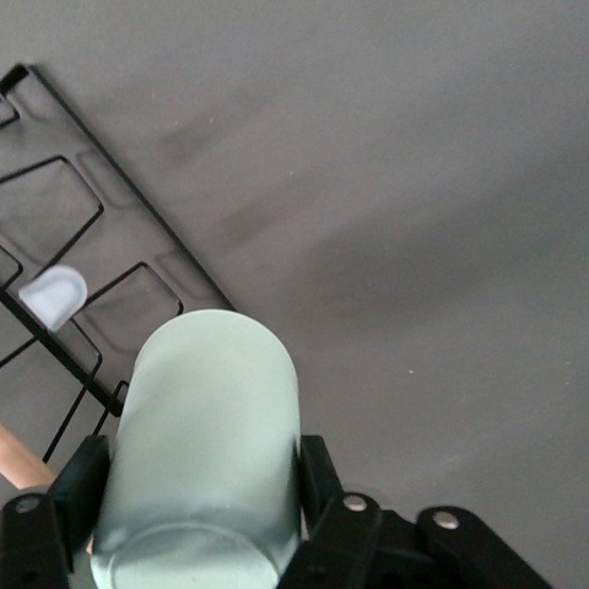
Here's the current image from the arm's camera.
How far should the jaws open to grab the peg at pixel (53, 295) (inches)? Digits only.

1.0

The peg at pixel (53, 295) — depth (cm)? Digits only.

18.7

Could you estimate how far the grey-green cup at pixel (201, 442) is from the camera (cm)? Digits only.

13.6

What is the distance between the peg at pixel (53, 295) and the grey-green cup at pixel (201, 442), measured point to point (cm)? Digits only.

9.1

